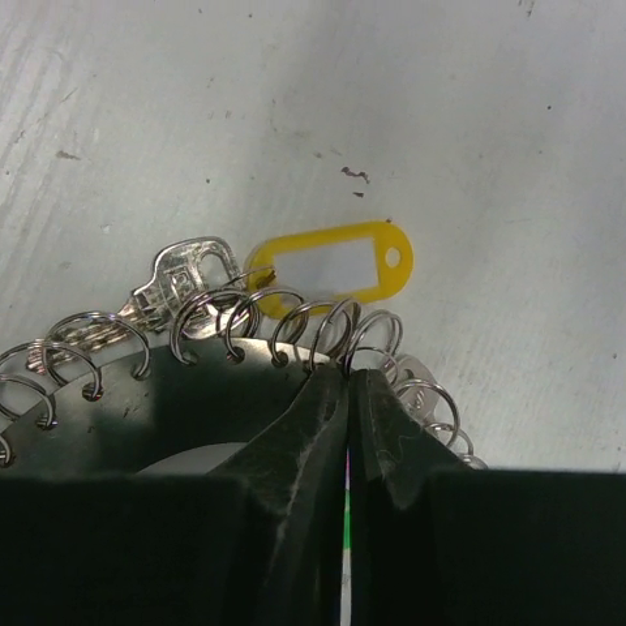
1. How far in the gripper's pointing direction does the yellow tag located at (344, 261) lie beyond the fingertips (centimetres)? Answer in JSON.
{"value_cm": 3.1}
